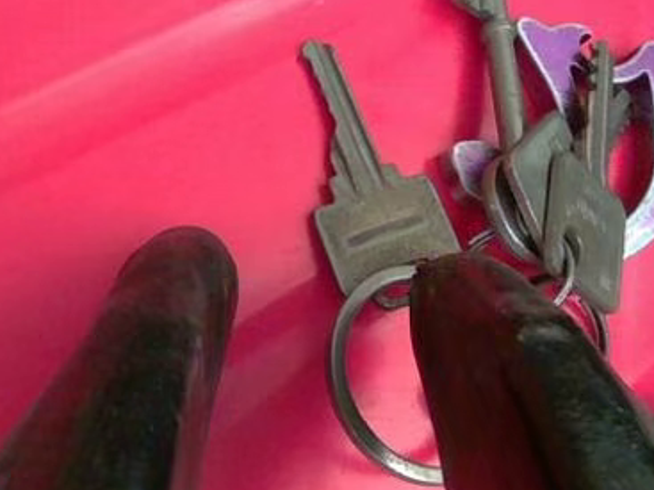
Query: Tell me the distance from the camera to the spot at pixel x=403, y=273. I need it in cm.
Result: 11.3
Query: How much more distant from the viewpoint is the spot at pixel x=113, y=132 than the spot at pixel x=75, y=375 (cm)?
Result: 4.6
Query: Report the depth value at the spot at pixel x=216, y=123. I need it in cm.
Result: 11.6
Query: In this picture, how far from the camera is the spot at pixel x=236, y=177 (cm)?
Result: 11.5
